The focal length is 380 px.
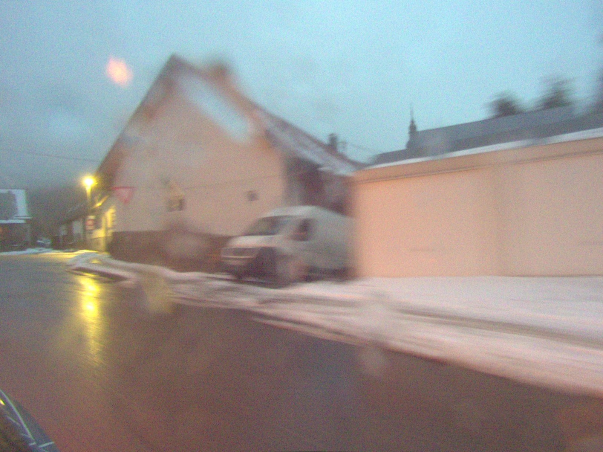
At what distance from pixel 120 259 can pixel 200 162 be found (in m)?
5.22

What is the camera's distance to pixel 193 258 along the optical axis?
1243 centimetres

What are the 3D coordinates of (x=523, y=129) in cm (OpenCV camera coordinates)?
(413, -174, 685)

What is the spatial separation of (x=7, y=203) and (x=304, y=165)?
73476 mm

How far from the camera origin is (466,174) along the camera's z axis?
7383 mm

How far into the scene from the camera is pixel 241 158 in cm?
1611

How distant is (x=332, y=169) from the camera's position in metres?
15.8

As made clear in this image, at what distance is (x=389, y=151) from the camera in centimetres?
956

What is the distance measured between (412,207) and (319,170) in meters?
8.75

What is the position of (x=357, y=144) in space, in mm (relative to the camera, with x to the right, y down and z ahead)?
(1243, -1750, 8215)

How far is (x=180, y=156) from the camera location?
17.6 meters

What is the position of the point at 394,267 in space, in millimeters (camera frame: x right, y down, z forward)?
(1986, 871, 7975)

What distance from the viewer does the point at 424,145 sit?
7.70 metres

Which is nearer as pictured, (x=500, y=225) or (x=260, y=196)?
(x=500, y=225)

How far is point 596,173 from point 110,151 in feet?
62.0

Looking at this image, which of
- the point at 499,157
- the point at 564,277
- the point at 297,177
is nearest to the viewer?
the point at 564,277

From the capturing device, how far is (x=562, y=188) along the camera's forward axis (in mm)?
6631

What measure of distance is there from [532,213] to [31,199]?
275 ft

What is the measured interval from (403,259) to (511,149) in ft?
9.52

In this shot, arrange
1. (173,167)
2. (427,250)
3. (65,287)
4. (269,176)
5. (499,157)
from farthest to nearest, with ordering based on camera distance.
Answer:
(173,167) → (269,176) → (65,287) → (427,250) → (499,157)

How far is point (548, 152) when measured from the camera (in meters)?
6.73

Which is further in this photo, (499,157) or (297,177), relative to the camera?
(297,177)

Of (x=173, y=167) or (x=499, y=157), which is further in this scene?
(x=173, y=167)
